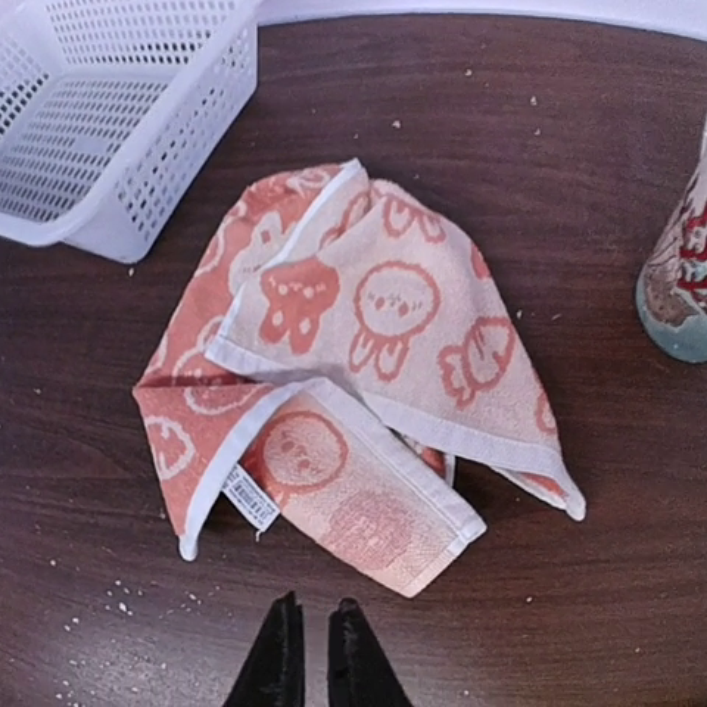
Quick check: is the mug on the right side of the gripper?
Yes
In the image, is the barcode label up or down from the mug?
down
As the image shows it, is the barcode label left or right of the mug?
left
